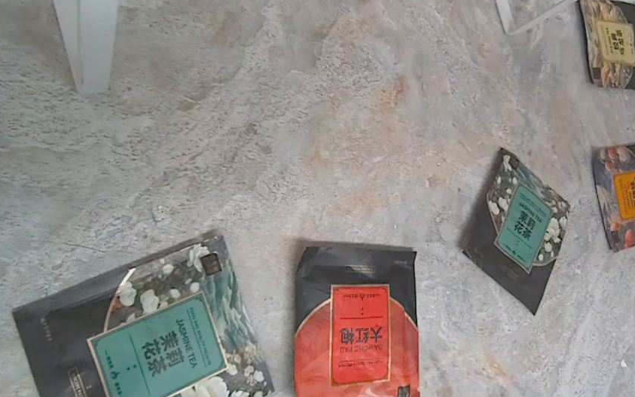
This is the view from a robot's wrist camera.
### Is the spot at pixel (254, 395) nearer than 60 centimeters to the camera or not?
yes

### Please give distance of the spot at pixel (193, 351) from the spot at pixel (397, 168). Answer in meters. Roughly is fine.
They're about 0.15 meters apart.

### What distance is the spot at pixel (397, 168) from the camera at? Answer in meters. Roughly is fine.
I'd estimate 0.31 meters.

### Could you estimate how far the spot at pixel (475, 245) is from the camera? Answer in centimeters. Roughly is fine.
32 centimeters, roughly.

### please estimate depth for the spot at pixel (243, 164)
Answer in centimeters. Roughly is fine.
28 centimeters from the camera.

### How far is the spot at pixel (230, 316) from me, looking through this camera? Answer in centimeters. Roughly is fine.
Its depth is about 26 centimeters.

